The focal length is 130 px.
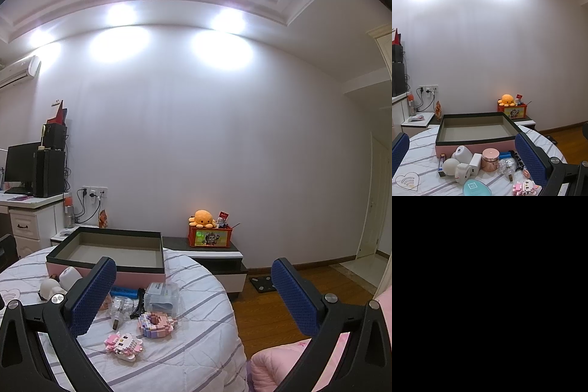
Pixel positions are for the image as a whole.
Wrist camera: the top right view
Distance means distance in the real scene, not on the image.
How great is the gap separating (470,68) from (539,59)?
37.64 inches

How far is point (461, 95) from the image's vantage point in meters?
1.518

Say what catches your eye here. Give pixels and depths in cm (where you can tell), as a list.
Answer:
- clear bulb (508, 167)
- pink box (476, 143): 35.3 cm
- round striped table (431, 194): 19.5 cm
- rose-gold jar (491, 159): 29.1 cm
- teal egg-shaped case (477, 191): 20.2 cm

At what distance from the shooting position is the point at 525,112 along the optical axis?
4.909 ft

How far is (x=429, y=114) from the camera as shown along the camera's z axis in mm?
1388

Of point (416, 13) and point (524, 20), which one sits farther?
point (524, 20)

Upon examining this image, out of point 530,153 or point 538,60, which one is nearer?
point 530,153

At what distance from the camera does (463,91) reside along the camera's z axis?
151.4 cm

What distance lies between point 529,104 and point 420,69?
150.8cm

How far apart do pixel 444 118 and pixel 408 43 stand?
1.322 metres

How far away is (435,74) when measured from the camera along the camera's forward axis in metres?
1.407

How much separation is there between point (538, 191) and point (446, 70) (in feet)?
4.800

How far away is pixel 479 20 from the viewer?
1.373 meters

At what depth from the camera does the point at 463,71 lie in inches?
57.73

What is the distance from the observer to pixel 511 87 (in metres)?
1.628

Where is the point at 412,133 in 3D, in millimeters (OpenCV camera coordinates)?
(-795, 388, 1123)

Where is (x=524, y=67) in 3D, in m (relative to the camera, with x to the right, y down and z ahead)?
(0.457, -0.391, 1.605)

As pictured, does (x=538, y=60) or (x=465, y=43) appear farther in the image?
(x=538, y=60)
